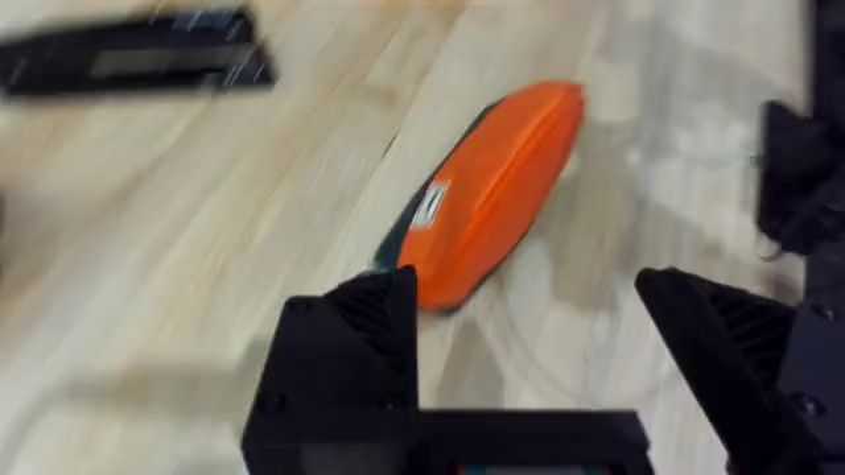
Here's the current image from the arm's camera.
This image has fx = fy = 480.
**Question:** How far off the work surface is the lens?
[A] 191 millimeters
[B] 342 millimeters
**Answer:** B

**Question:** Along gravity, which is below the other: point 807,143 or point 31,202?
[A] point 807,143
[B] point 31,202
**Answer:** B

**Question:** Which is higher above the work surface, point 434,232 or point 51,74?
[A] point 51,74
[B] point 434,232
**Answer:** B

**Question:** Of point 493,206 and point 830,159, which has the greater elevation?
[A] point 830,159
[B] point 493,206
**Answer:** B

